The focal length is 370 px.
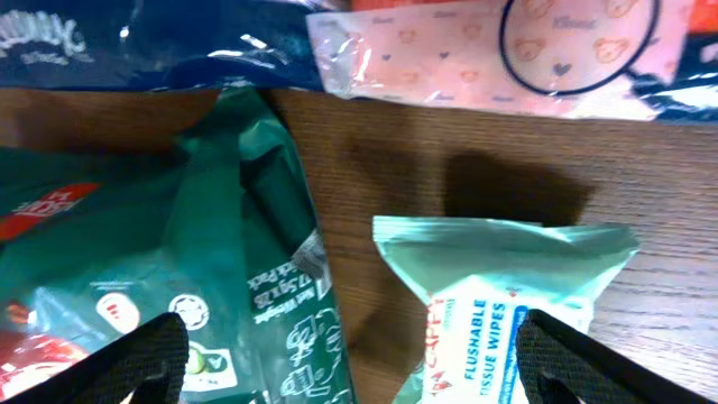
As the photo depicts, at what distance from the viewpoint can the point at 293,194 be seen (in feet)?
0.46

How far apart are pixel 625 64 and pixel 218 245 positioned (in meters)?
0.12

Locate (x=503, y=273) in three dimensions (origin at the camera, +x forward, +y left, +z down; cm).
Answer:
(11.4, -4.5, 2.2)

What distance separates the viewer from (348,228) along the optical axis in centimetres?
16.7

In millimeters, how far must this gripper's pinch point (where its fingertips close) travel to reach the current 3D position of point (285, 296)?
43

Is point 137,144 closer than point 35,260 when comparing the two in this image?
No

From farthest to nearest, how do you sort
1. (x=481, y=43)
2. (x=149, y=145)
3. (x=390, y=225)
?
(x=149, y=145) → (x=390, y=225) → (x=481, y=43)

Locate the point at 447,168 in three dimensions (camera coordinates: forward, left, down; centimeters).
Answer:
(14.3, -3.4, -1.3)

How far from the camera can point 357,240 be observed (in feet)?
0.55

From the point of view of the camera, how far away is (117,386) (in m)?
0.07

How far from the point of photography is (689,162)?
119mm

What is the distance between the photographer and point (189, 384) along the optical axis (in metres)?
0.12

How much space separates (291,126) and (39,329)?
0.12 meters

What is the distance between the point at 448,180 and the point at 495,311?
5.3 centimetres

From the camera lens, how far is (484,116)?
0.13 m

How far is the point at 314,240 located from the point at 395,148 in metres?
0.05

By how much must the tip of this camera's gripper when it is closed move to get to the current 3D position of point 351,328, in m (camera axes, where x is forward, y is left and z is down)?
(0.093, 0.003, 0.031)

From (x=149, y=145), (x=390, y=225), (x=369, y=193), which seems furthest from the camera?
(x=149, y=145)

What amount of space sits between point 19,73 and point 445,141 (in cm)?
15.1

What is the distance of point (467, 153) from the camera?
0.455ft

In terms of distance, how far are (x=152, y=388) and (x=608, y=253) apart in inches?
5.20

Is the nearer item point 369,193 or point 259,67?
point 259,67

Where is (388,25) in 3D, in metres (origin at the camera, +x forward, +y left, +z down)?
(0.079, -0.006, -0.039)

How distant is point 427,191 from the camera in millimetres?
149

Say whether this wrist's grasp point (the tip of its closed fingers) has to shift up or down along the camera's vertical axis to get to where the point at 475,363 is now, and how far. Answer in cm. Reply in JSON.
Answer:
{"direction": "down", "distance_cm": 2.1}

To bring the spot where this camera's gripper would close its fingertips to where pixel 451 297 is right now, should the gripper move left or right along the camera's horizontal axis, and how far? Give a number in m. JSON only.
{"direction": "right", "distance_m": 0.031}
